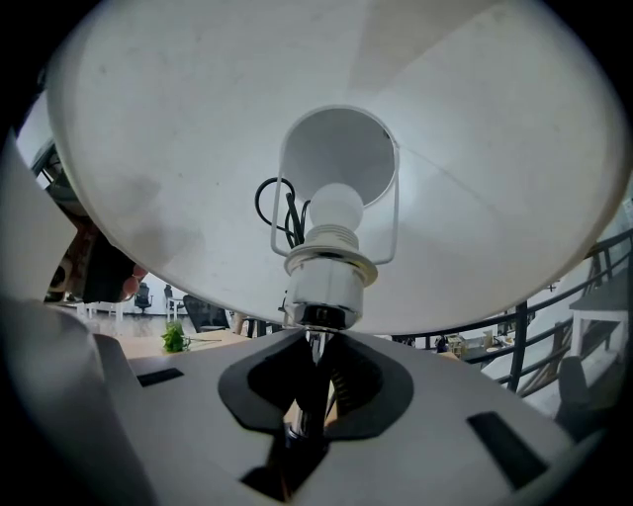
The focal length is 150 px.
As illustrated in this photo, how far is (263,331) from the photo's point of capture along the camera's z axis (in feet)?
3.52
